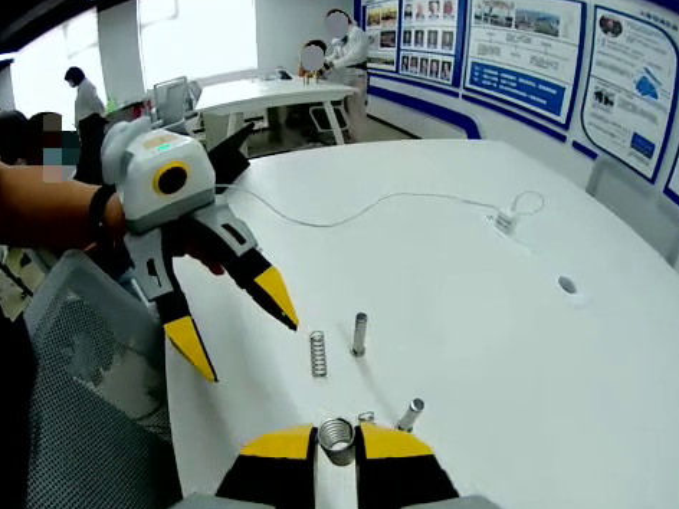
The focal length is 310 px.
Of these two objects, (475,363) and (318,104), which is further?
(318,104)

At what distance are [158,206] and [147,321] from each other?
21.5 centimetres

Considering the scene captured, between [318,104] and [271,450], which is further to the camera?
[318,104]

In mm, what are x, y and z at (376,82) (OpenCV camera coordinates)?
(516, -2462, 3812)

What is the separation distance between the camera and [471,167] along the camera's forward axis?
0.78 metres

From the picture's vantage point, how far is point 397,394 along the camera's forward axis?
0.28 meters

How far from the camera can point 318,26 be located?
353.0cm

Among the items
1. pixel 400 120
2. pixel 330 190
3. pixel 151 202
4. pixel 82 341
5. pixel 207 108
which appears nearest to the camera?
pixel 151 202

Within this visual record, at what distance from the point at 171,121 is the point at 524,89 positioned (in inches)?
115.98

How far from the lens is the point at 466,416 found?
0.830 ft

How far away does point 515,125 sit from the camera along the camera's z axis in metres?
2.05

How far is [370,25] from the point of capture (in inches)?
134.03

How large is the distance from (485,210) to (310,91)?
5.996 feet

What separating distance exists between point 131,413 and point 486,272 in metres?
0.51

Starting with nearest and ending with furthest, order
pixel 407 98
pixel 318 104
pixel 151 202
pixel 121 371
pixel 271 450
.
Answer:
pixel 271 450 → pixel 151 202 → pixel 121 371 → pixel 318 104 → pixel 407 98

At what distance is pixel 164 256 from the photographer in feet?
0.67

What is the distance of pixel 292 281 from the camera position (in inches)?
16.08

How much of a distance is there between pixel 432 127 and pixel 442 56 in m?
0.84

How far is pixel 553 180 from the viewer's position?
795 millimetres

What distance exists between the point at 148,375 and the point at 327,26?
190.04 inches

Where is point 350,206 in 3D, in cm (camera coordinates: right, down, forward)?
(2.0, -9.2, 57.1)

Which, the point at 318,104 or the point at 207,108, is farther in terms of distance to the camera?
the point at 318,104

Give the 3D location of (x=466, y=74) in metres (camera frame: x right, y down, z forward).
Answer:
(1.188, -1.739, 2.326)
